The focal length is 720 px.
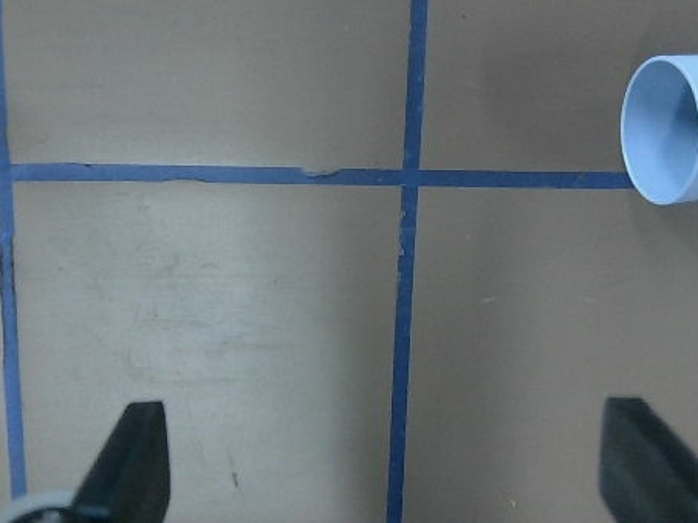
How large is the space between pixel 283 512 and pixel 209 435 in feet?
0.230

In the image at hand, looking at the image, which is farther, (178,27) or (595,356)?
(595,356)

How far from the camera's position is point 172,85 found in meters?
0.409

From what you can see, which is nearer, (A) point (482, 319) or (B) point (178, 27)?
(B) point (178, 27)

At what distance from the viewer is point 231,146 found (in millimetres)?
417

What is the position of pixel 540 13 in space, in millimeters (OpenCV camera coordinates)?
(108, -141, 408)

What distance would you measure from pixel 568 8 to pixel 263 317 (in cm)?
25.2

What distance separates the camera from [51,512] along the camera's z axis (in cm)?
10.3

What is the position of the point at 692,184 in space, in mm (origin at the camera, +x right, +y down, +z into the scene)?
(169, -38, 360)

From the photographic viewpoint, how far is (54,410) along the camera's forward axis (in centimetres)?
44.7

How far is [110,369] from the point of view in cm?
44.3

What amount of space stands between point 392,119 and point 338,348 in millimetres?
142

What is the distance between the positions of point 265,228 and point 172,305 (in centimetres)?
7.4

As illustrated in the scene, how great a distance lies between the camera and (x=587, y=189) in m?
0.431

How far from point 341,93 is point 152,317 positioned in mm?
175

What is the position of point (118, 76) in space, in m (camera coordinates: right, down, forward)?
(-0.131, -0.105, 0.407)

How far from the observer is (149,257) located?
1.408ft

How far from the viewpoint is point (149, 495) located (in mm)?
130

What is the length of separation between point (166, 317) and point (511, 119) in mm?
236

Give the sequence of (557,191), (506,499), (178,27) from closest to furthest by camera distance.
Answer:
(178,27), (557,191), (506,499)

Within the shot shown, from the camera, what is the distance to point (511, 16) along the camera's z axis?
0.408 meters

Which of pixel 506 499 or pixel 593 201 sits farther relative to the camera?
pixel 506 499

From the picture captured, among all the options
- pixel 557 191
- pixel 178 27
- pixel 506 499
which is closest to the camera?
pixel 178 27
